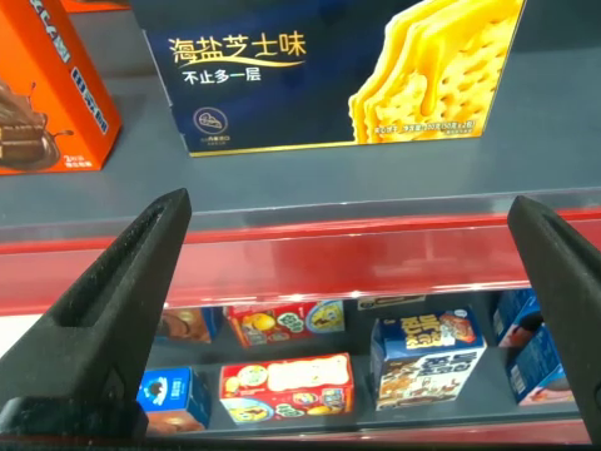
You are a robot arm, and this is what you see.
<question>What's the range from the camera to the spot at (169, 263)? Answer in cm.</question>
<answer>11.2</answer>
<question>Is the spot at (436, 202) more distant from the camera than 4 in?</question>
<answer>Yes.</answer>
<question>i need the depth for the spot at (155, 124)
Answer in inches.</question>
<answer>12.0</answer>
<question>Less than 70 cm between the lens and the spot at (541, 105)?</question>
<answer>Yes.</answer>
